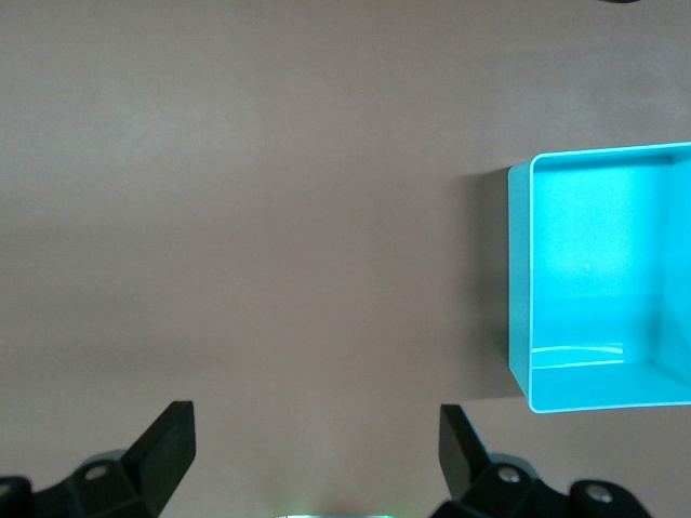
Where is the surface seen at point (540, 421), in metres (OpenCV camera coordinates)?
(0.301, 0.251, 0.640)

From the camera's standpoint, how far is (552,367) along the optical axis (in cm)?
62.5

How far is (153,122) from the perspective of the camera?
1.872 ft

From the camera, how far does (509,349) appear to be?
617 mm

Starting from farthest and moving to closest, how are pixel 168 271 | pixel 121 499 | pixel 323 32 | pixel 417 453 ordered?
pixel 417 453 > pixel 168 271 > pixel 323 32 > pixel 121 499

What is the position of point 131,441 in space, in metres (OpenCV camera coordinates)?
(-0.342, 0.292, 0.662)

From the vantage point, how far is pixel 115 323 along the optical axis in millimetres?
626

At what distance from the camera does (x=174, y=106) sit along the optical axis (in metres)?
0.57

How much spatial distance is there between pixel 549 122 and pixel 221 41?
451 millimetres

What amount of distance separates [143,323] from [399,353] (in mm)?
386

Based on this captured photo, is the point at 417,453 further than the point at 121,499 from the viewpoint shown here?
Yes

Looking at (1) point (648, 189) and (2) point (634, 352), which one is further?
(2) point (634, 352)

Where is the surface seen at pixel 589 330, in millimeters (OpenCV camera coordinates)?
(362, 106, 613)

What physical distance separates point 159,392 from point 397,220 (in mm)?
449

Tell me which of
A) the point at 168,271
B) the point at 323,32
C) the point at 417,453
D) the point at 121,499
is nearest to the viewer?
the point at 121,499

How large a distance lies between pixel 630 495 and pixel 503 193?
526 mm

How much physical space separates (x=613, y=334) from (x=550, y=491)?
0.62 m

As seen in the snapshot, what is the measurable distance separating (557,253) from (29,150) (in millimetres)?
757

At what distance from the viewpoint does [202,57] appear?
1.817 feet

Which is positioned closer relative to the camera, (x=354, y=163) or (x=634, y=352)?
(x=354, y=163)

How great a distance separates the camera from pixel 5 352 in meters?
0.64

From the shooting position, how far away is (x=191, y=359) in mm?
634

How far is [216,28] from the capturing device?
1.795 feet
